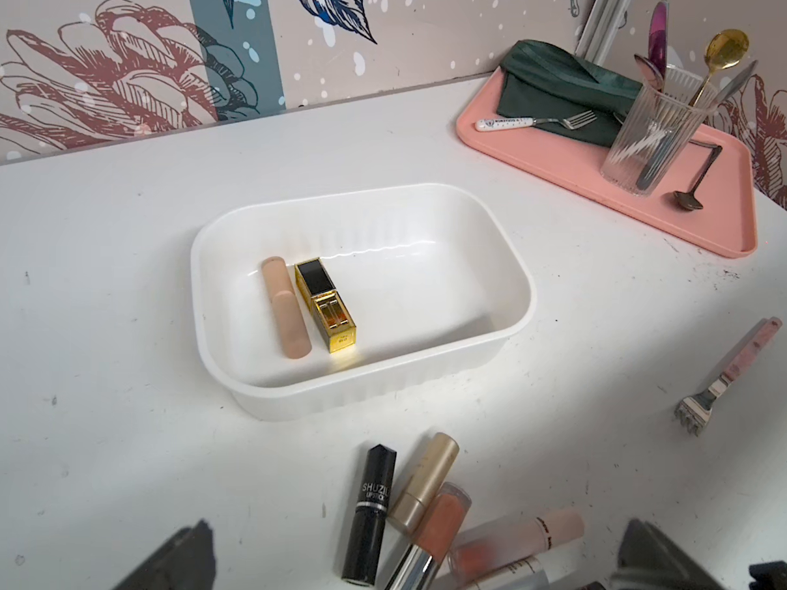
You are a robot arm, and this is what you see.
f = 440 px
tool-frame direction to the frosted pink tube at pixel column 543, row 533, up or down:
Down.
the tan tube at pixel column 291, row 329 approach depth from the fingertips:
23 cm.
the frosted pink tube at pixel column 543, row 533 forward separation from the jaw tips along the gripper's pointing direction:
13 cm.
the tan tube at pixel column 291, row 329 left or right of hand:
Left.
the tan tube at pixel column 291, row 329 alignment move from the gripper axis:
Left: 10 cm, down: 9 cm.
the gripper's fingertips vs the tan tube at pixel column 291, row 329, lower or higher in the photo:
Lower.
